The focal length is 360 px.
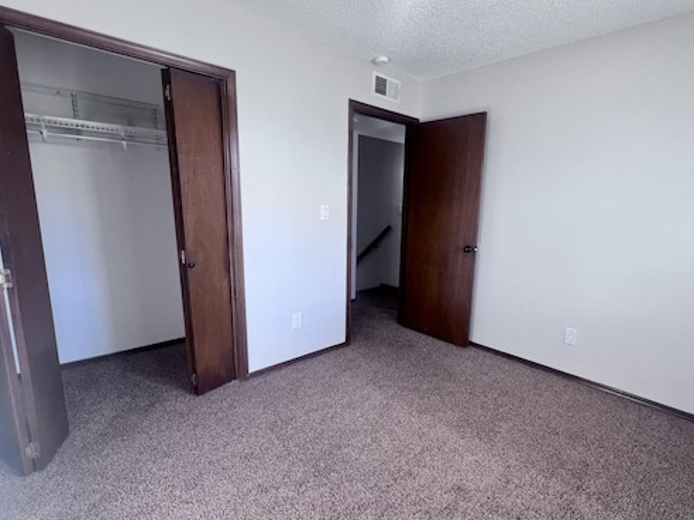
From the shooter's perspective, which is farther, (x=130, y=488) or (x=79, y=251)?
(x=79, y=251)

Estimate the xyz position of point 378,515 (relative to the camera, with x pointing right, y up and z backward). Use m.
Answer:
(0.14, -1.08, -1.48)

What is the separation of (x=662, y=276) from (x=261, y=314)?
2.69m

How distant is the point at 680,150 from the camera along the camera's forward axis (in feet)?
6.54

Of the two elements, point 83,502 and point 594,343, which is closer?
point 83,502

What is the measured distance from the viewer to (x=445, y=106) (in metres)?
3.25

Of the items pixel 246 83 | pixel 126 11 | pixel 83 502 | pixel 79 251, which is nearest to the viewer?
pixel 83 502

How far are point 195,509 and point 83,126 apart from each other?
2.56 m

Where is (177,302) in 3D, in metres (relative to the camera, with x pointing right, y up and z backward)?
(-1.52, -0.39, -3.37)

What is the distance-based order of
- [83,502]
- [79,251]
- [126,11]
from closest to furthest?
[83,502] < [126,11] < [79,251]

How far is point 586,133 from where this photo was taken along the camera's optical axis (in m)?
2.39

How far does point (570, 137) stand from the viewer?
2464 mm

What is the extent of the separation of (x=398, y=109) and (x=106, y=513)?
3327 millimetres

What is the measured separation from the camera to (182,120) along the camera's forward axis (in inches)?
86.4

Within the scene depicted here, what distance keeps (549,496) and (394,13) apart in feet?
8.98

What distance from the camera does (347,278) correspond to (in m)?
3.17

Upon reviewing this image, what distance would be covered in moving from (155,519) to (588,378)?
2.76 m

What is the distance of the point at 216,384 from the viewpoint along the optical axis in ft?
8.28

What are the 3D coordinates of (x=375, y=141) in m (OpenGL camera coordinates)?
(0.44, 1.65, -5.01)

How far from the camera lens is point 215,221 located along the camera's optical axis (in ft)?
7.83

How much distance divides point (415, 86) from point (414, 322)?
2293mm

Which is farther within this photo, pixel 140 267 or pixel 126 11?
pixel 140 267

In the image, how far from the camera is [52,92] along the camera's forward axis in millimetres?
2656
